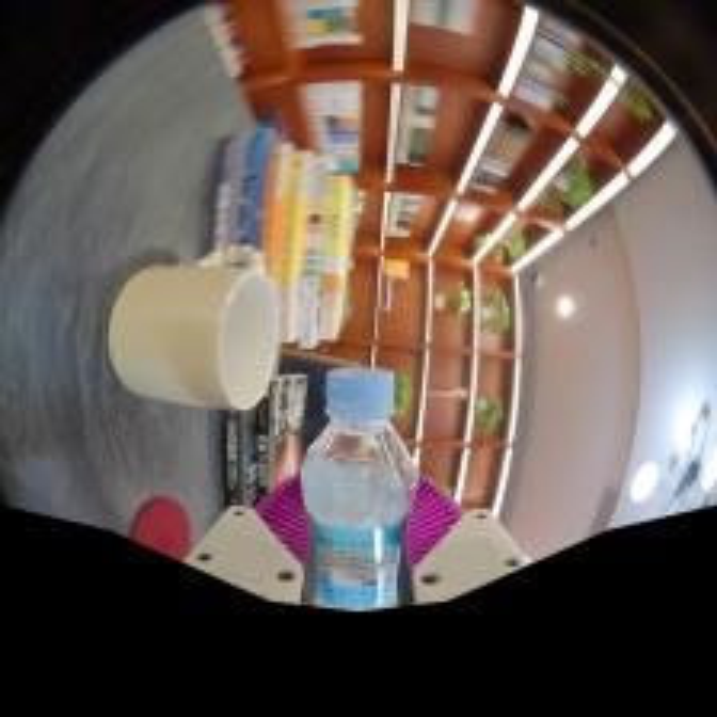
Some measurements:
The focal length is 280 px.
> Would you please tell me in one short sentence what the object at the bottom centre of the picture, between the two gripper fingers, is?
It is a clear plastic bottle with a blue cap and a blue label.
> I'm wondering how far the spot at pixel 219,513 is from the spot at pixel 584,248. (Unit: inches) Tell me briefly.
About 101.7 inches.
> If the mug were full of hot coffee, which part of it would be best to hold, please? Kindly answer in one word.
Handle
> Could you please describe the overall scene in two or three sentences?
This is a wide, fisheye view taken from a gripper, with the scene appearing turned on its side. Several everyday items, including drinkware and books, rest on or near a grey surface. Behind them are tall reddish-brown shelves with lit strips, books and green plants, next to a pale ceiling with lights.
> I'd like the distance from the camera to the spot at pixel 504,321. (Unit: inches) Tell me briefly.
Roughly 85.7 inches.
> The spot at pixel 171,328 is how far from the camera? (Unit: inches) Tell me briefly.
4.3 inches from the camera.
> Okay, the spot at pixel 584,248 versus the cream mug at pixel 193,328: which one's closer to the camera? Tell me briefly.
Pretty sure it's the cream mug at pixel 193,328.
